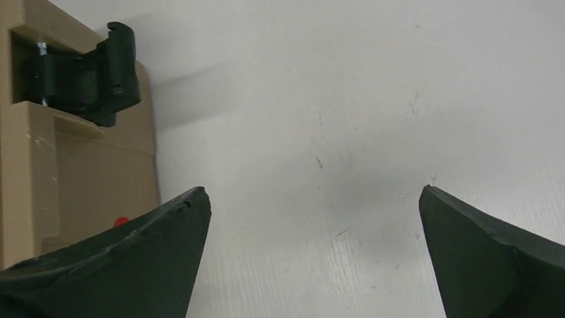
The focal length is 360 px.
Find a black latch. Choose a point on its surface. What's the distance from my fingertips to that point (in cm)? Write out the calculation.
Where the fingertips would meet: at (316, 193), depth: about 14.9 cm
Black latch: at (83, 84), depth: about 25.7 cm
Ahead = object depth - fingertip depth = 25.7 - 14.9 = 10.8 cm
Right of the fingertips: about -16.7 cm
Down from the fingertips: about -6.4 cm
Distance = sqrt(ahead^2 + right^2 + down^2) = sqrt(10.8^2 + (-16.7)^2 + (-6.4)^2) = 20.9 cm
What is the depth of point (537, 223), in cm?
30.4
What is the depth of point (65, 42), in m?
0.25
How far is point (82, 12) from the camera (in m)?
0.43
